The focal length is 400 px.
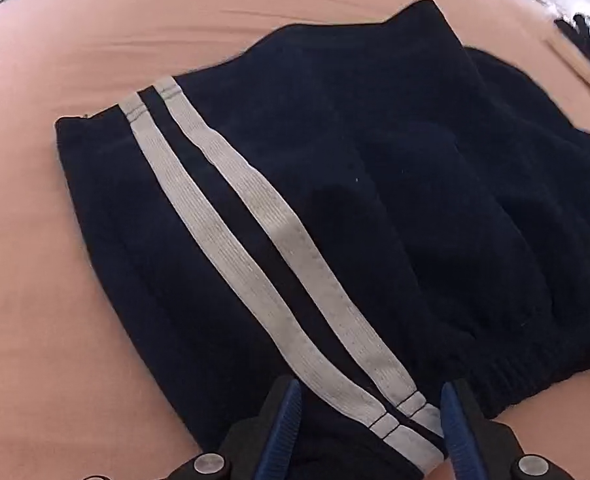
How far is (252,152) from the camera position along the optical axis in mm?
171

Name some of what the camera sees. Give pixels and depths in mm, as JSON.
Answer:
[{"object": "navy shorts", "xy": [349, 202], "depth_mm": 154}]

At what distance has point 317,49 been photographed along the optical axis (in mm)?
231

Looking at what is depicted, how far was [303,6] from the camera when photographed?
1.032ft

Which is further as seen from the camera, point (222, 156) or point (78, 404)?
point (222, 156)

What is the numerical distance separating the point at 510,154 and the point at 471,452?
17.2 cm

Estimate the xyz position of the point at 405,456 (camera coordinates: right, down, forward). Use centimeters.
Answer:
(3.3, 6.9, 11.1)

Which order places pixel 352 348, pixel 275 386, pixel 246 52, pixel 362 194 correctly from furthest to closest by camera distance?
pixel 246 52
pixel 362 194
pixel 352 348
pixel 275 386

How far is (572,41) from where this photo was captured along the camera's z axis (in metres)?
0.393

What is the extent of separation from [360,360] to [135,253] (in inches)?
3.51

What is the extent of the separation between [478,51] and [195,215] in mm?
253

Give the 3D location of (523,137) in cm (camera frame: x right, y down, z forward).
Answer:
(13.2, -6.5, 20.6)

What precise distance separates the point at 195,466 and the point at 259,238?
0.086 m

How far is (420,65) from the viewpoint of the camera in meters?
0.227

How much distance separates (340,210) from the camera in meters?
0.152

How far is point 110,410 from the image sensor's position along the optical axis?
0.110 m

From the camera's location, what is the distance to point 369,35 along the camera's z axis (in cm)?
25.0

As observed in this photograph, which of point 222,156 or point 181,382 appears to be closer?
point 181,382
